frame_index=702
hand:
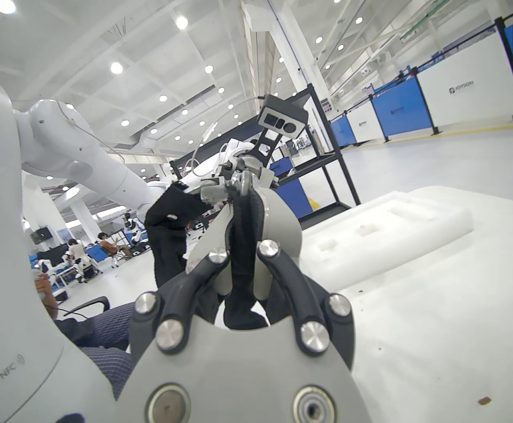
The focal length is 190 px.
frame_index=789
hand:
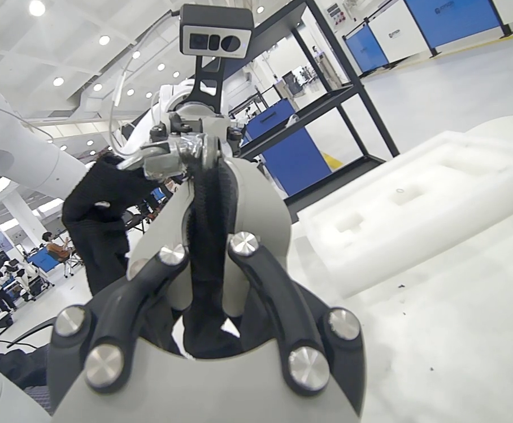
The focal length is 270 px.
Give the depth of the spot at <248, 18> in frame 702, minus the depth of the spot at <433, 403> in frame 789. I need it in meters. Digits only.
3.16
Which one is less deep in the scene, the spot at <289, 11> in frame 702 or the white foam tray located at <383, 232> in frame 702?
white foam tray located at <383, 232> in frame 702
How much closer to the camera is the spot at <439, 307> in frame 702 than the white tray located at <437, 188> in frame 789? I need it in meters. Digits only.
0.16
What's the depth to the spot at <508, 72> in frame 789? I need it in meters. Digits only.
2.00
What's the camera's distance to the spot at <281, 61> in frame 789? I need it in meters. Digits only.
4.46
